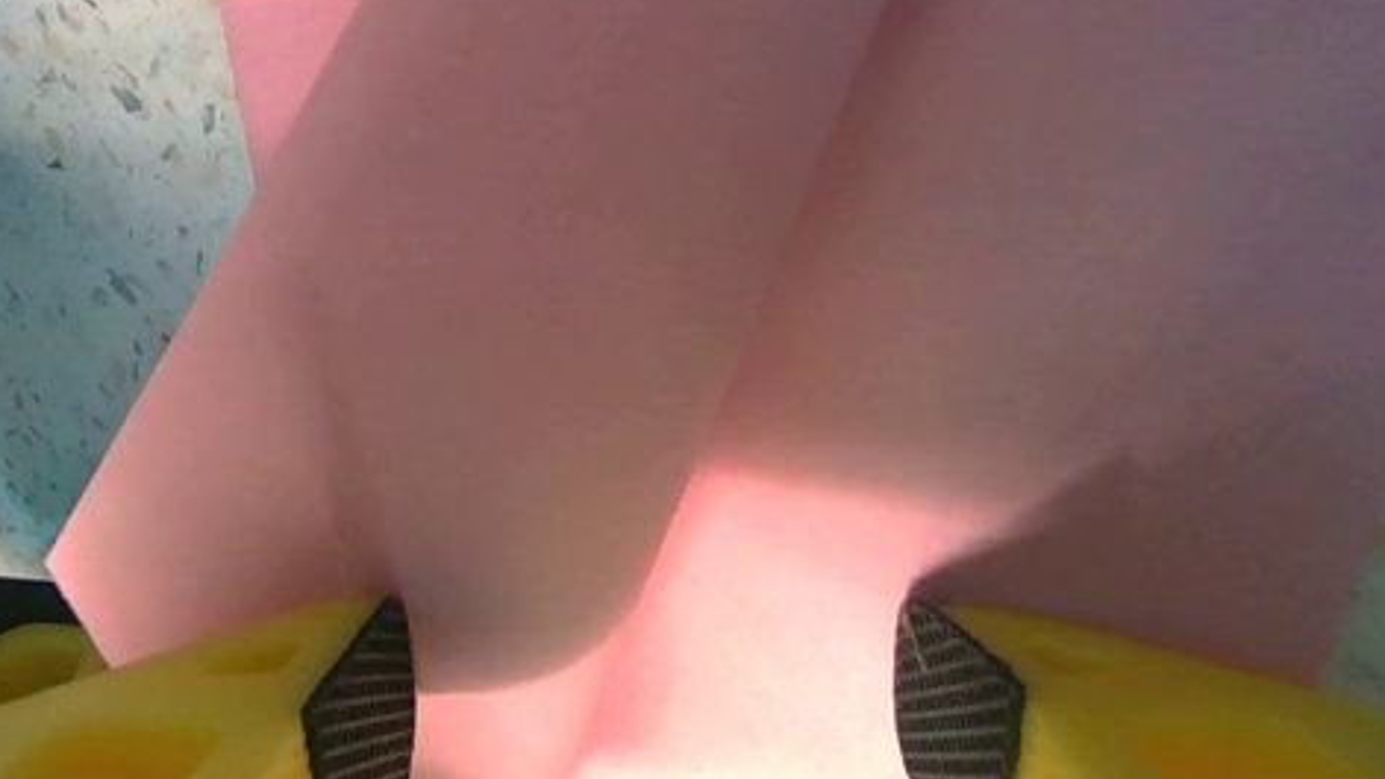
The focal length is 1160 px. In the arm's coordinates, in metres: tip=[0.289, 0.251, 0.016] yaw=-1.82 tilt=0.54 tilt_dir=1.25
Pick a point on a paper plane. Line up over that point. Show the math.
Paper plane: at (880, 39)
Going straight down, the gripper lands at: (724, 580)
Offset right in the picture: about 0.011 m
Offset up in the picture: about 0.050 m
Picture right, in the arm's axes = (cos(yaw), sin(yaw)) = (cos(-1.82), sin(-1.82)) = (-0.247, -0.969)
Picture up, in the arm's axes = (-sin(yaw), cos(yaw)) = (0.969, -0.247)
Move = offset right * picture right + offset up * picture up = 0.011 * (-0.247, -0.969) + 0.050 * (0.969, -0.247) = (0.046, -0.023) m
Target = tip + move = (0.289, 0.251) + (0.046, -0.023) = (0.335, 0.228) m
Length of the move = sqrt(0.046^2 + (-0.023)^2) = 0.051 m
Lined up before the move (within 0.02 m)? 0.051 >= 0.02, so no
